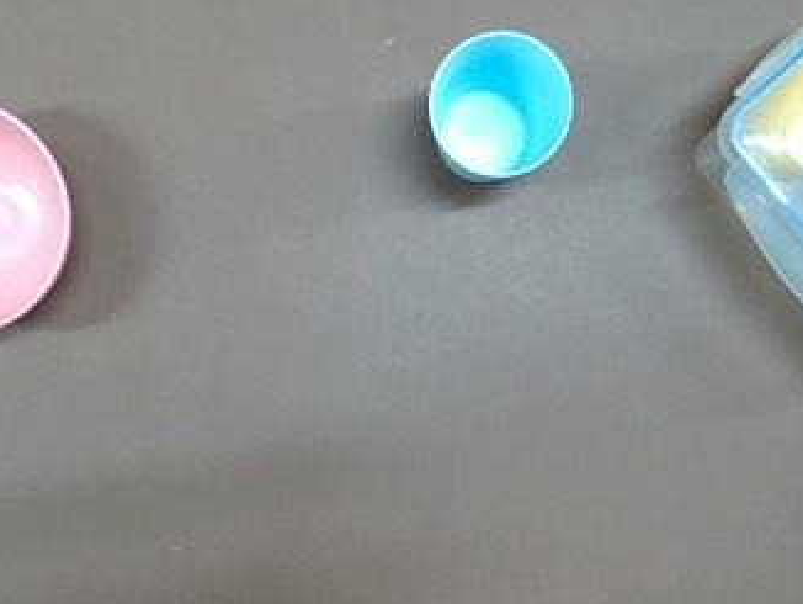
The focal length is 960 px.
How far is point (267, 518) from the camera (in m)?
0.602
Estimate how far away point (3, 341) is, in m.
0.595
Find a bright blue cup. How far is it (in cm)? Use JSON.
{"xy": [503, 89], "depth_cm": 56.3}
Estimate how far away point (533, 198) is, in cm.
58.5
